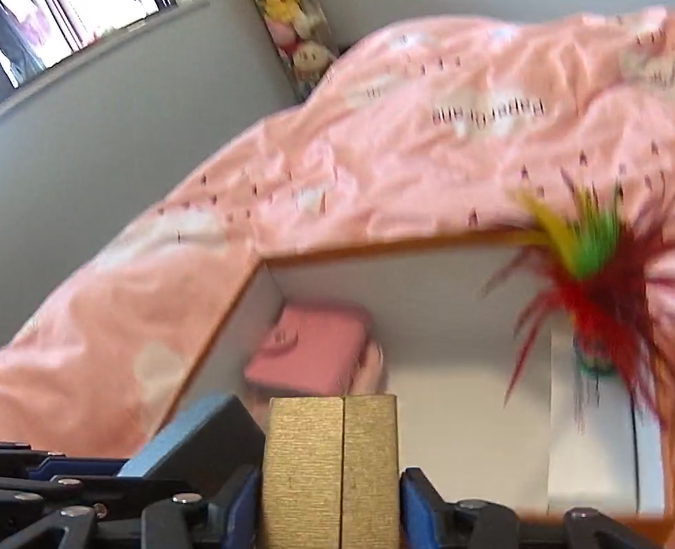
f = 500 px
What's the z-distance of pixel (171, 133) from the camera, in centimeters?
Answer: 186.9
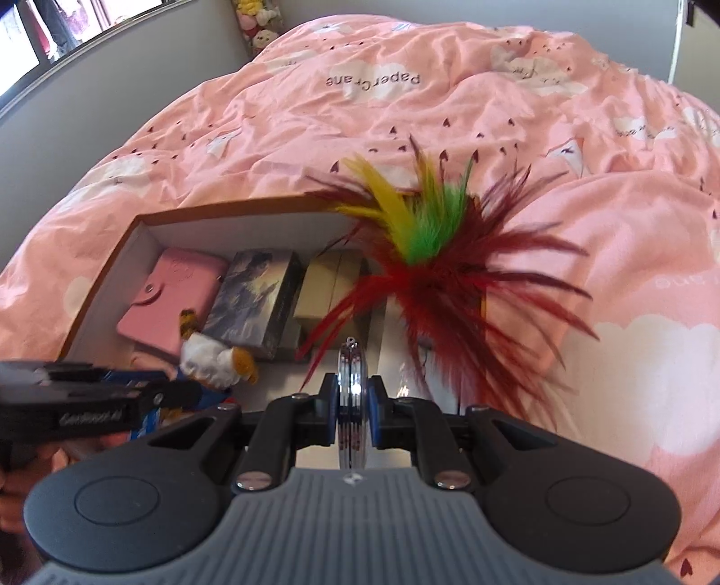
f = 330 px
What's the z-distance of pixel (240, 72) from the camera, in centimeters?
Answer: 64.8
